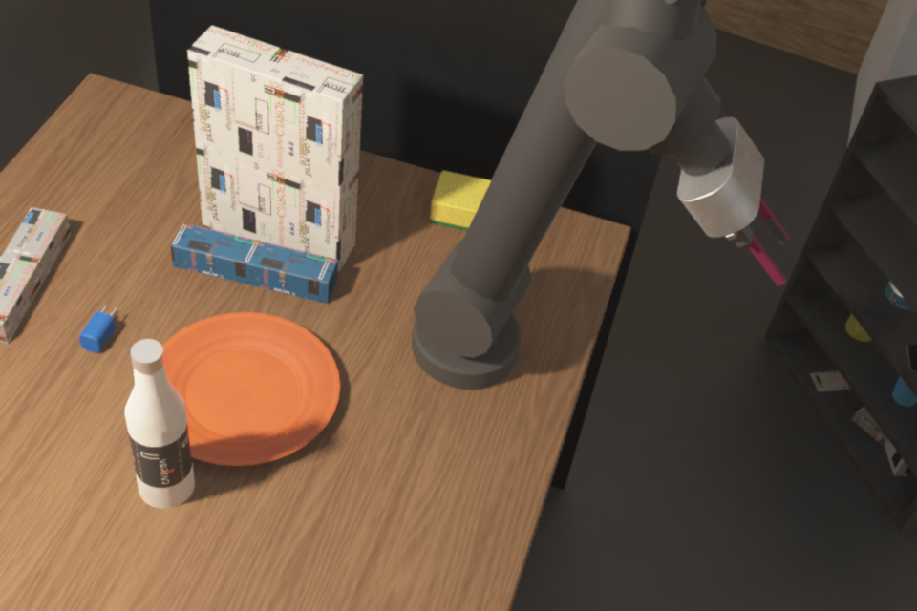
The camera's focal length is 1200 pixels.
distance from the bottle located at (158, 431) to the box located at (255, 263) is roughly 1 foot
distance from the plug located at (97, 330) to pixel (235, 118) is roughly 1 foot
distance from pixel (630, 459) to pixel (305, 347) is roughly 4 feet
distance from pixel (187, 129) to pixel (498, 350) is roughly 2 feet
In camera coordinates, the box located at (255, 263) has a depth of 5 feet.
